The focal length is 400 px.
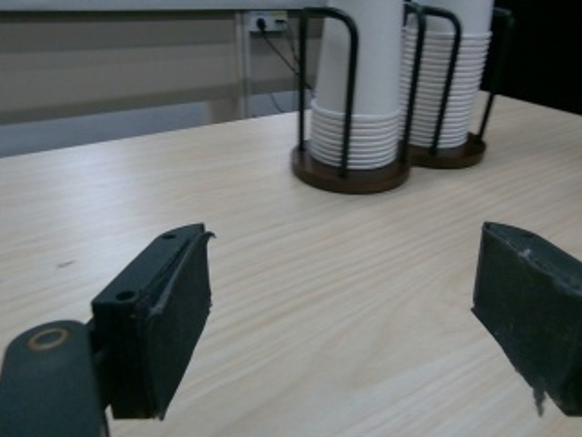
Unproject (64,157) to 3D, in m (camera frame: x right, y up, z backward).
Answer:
(-0.205, 0.055, -0.368)

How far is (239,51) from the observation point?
1675 mm

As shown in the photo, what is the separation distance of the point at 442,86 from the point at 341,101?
94 mm

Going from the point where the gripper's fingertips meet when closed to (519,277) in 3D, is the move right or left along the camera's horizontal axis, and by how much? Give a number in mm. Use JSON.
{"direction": "right", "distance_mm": 32}

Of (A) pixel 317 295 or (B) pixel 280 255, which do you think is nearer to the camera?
(A) pixel 317 295

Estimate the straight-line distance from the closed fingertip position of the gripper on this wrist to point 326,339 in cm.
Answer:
8.8

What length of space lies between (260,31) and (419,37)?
4.987 ft

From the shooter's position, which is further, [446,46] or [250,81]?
[250,81]

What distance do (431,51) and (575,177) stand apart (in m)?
0.176

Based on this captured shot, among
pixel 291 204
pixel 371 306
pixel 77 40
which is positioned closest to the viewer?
pixel 371 306

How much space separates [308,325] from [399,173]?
0.568 feet

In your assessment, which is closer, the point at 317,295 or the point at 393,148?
the point at 317,295

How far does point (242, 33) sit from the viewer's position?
1632mm

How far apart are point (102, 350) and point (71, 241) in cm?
21.4

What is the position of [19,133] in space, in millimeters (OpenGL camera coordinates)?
(-953, 298, -1433)

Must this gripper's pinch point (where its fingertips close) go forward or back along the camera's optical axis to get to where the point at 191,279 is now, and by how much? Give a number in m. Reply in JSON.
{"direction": "back", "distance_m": 0.025}

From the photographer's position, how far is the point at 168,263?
0.264ft

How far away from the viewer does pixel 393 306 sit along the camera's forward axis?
0.204 metres

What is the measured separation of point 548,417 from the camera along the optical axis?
0.492 ft

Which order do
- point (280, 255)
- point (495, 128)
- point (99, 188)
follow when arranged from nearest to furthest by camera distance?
point (280, 255), point (99, 188), point (495, 128)

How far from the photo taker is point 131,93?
1.560 m

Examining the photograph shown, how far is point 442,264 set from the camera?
0.767 feet

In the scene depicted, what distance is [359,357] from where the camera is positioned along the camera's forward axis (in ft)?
0.580

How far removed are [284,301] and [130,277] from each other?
141mm

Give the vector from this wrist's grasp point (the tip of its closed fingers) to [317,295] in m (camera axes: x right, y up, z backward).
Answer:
(-0.002, -0.034, -0.099)

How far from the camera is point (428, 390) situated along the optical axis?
16.2 centimetres

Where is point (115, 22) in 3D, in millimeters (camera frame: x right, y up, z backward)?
(-616, 690, -1420)
